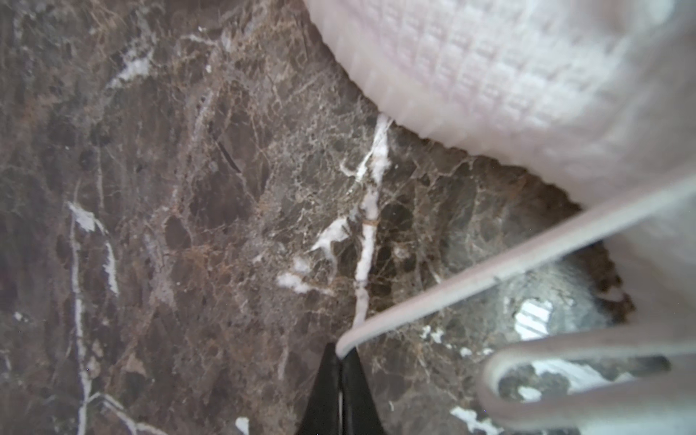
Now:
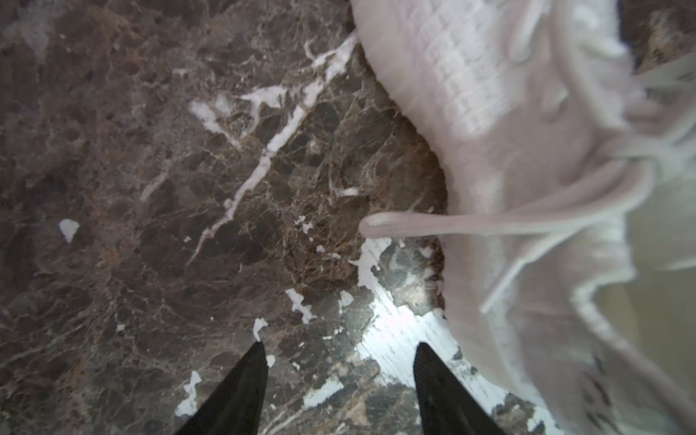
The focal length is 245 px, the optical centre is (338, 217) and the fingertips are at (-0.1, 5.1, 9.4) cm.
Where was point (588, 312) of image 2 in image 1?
out of view
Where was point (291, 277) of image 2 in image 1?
[449, 395]
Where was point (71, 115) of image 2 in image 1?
[206, 336]
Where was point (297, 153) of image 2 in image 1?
[387, 268]
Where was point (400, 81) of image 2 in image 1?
[453, 132]
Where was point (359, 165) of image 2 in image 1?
[459, 242]
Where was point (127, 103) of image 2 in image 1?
[235, 306]
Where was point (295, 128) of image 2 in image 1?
[372, 246]
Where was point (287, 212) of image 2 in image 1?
[408, 330]
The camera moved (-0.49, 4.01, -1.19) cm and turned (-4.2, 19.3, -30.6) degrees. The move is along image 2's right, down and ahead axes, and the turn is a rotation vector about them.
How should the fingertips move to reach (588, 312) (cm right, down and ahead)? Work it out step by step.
Same point in image 1: out of view, so can't triangulate
Depth by eye ≈ 6.2 cm
Right of the camera ≈ 6.4 cm
Down from the camera ≈ 2.2 cm
From the fingertips = (right, down, depth) - fingertips = (6.4, 2.2, 6.2) - (-0.1, 5.1, 9.4) = (6.5, -2.9, -3.2) cm
Between the fingers? no
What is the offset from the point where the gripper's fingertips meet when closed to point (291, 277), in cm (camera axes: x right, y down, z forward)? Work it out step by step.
Same point in image 1: (449, 395)
Lens distortion: small
With the camera's turn undone = (449, 395) rotated by (4.2, -19.3, 30.6) degrees = (270, 373)
Disparity in y = 373 - 277 = 96 px
Pixels from centre = 373 - 217 = 156 px
Depth = (focal length × move down - pixels from centre × move ahead) / disparity = (245 × 4.01 - 156 × (-1.19)) / 96 = (982.45 - (-185.64)) / 96 = 1168.09 / 96 = 12.2 cm
Right of the camera ≈ -2.4 cm
Down from the camera ≈ 2.8 cm
From the fingertips = (right, down, depth) - fingertips = (-2.4, 2.8, 12.2) - (-0.1, 5.1, 9.4) = (-2.3, -2.3, 2.8) cm
Between the fingers? no
